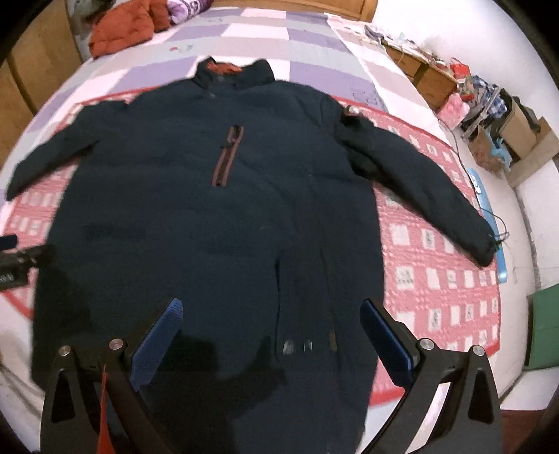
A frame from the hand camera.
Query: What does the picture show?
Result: A dark navy garment is spread out on a bed with checked covers, with black gripper fingers at the bottom of the view.
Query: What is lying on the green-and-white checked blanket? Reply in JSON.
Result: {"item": "dark navy garment", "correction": "the checked blanket is red and white, not green and white"}
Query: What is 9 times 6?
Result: 54
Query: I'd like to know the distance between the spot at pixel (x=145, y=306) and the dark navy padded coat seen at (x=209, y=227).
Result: 13.9 centimeters
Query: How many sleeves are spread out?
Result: Two sleeves
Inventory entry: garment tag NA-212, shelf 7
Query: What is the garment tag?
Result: NA-212
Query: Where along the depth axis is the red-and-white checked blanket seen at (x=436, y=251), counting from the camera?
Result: 33.5 centimeters
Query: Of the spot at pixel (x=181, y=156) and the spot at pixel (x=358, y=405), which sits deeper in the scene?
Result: the spot at pixel (x=181, y=156)
